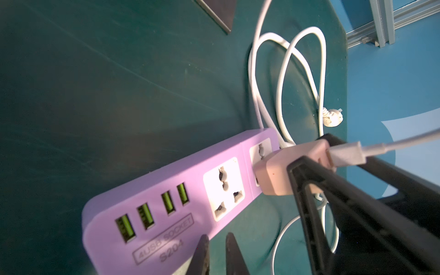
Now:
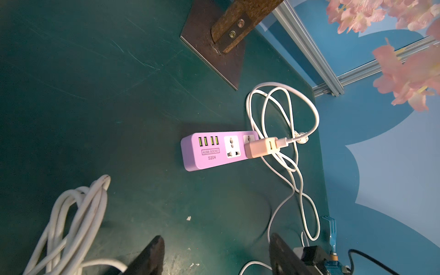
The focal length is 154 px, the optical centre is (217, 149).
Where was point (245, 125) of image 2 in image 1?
[246, 111]
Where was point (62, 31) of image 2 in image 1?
out of view
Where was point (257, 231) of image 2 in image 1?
out of view
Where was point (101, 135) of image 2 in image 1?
out of view
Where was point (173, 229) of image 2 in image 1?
out of view
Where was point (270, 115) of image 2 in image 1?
[290, 84]
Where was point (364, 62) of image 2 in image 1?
out of view
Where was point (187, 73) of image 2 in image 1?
out of view
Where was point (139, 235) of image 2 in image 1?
out of view
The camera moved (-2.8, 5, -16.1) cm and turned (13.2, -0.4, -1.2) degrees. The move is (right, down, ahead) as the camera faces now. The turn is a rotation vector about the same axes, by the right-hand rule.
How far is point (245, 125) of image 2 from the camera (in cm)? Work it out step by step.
In image 1: (246, 111)
Lens distortion: small
With the camera's turn undone = (246, 111) rotated by (-13.2, 0.4, 1.2) degrees = (247, 148)
Parallax in y = 148 - 125 = 23 px
Pixels from centre = 148 - 149 = -1 px
Depth = (focal length * move down - pixels from centre * move ahead) / parallax = (154 * 5 - (-1) * (-16.1)) / 23 = (770 - 16.1) / 23 = 753.9 / 23 = 32.8 cm
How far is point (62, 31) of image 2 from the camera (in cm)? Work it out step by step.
In image 1: out of view, so can't triangulate
Estimated depth: about 15.9 cm
